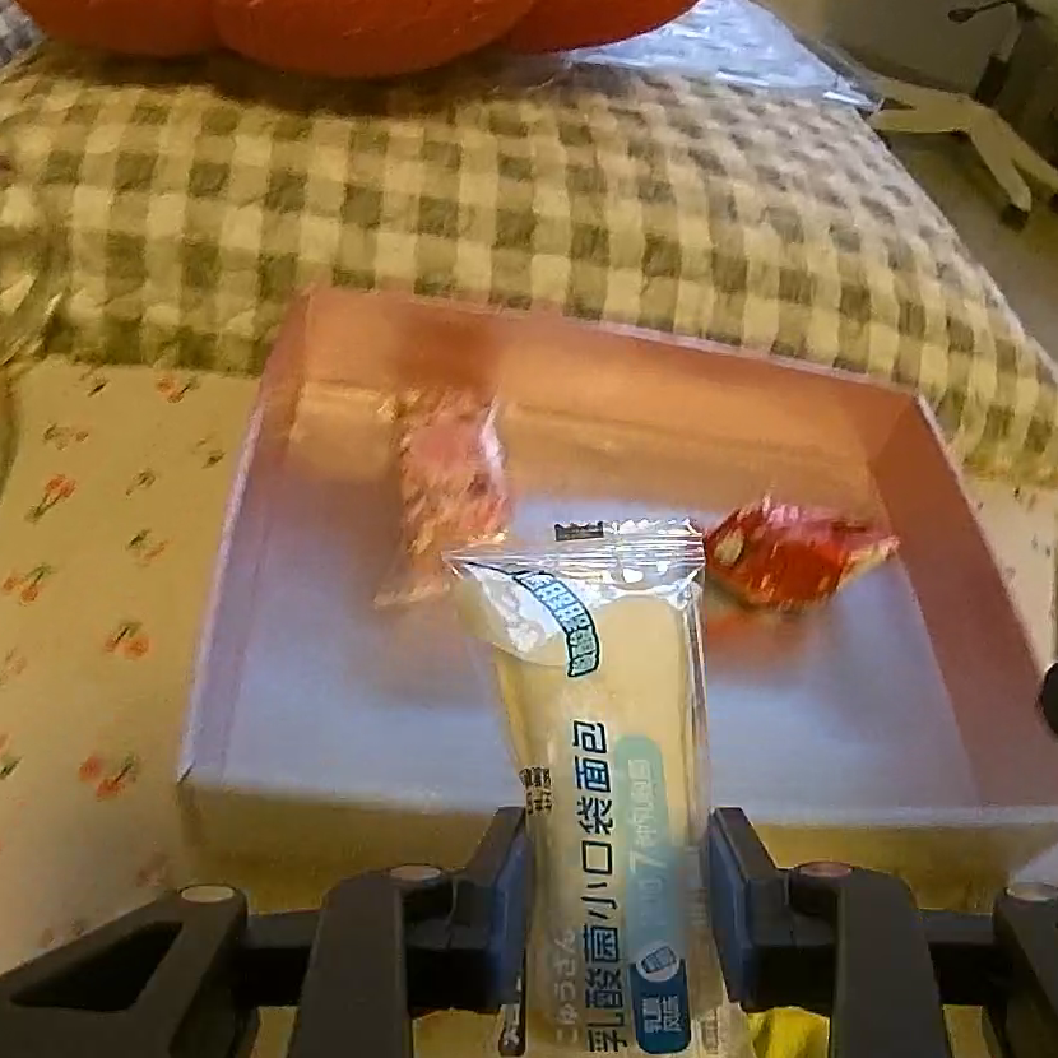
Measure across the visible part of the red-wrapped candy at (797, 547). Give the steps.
Physical span ≈ 3.2 cm
Opposite edges: (783, 611), (806, 507)
Apparent span = sqrt((806 - 783)^2 + (611 - 507)^2) = 107 px
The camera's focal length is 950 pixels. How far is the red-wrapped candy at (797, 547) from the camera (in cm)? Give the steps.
Distance = focal length * physical span / apparent span = 950 * 3.2 / 107 = 28.4 cm
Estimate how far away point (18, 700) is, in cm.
21.1
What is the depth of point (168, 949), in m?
0.079
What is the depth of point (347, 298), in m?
0.281
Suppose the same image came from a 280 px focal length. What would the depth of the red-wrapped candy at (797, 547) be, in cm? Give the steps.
Distance = focal length * physical span / apparent span = 280 * 3.2 / 107 = 8.4 cm
